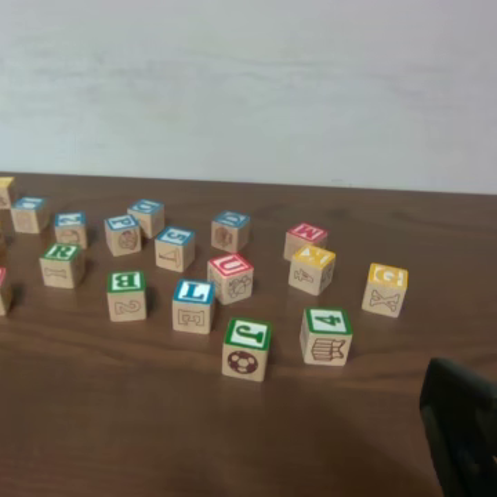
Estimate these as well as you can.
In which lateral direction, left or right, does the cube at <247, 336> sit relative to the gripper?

right

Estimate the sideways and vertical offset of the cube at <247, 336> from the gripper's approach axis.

44 millimeters right, 116 millimeters down

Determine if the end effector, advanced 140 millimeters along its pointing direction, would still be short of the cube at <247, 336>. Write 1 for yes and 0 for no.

1

